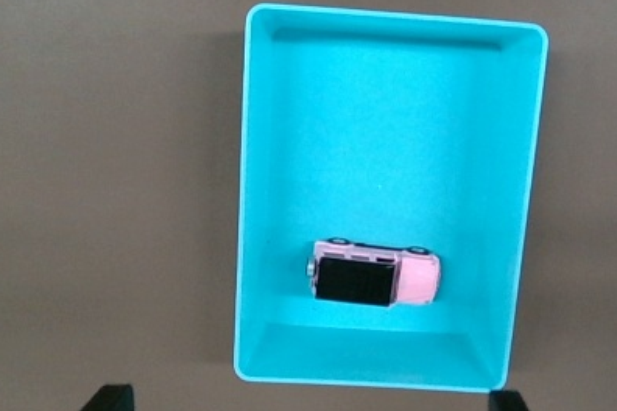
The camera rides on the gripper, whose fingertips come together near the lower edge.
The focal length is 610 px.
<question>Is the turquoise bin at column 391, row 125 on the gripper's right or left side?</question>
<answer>right</answer>
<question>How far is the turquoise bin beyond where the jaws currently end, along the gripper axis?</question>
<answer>435 mm</answer>
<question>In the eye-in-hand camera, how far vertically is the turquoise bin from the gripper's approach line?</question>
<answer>up 66 mm</answer>
